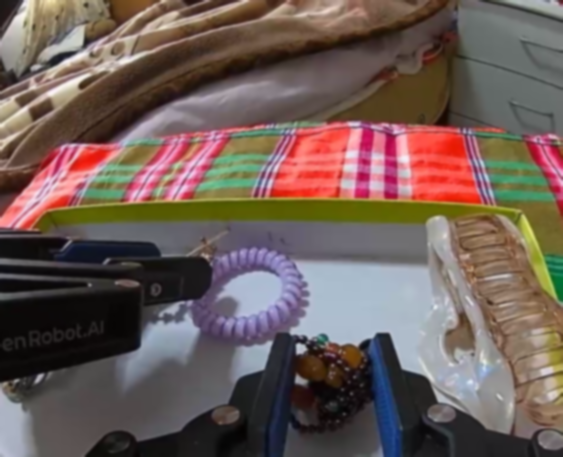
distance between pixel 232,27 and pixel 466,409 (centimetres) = 58
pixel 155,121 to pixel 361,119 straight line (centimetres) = 36
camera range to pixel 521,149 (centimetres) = 22
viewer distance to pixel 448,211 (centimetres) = 15
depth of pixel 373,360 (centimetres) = 10
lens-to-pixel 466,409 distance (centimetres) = 11
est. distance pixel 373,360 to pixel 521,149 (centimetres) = 21
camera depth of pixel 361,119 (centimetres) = 62
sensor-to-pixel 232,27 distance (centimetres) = 51
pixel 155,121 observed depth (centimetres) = 44
